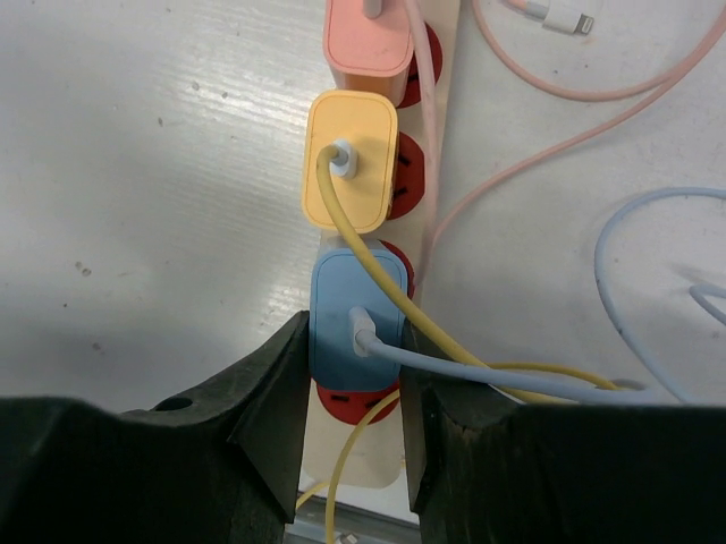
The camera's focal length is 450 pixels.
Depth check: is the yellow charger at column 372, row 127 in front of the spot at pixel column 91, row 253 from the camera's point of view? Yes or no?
yes

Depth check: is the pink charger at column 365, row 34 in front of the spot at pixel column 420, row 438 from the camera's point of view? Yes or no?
no

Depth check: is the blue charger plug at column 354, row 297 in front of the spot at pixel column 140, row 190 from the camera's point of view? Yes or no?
yes

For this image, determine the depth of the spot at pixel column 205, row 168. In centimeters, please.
~21.3 centimeters

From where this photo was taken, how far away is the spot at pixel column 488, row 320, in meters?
~0.216 meters

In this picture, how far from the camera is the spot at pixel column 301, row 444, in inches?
~5.1 inches

